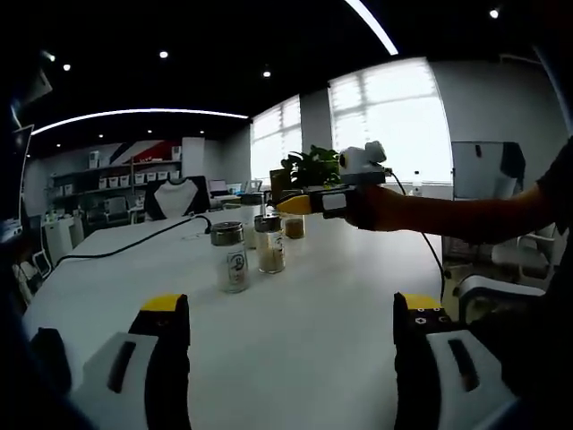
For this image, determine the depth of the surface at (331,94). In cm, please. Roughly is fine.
255
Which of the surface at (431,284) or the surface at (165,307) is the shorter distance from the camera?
surface at (165,307)
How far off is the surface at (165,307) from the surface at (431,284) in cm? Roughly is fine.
29
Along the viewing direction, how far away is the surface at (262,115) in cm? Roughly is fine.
385
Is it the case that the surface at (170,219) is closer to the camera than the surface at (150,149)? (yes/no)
Yes.
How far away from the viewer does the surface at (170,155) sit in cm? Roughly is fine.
411
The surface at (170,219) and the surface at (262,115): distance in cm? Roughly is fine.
368
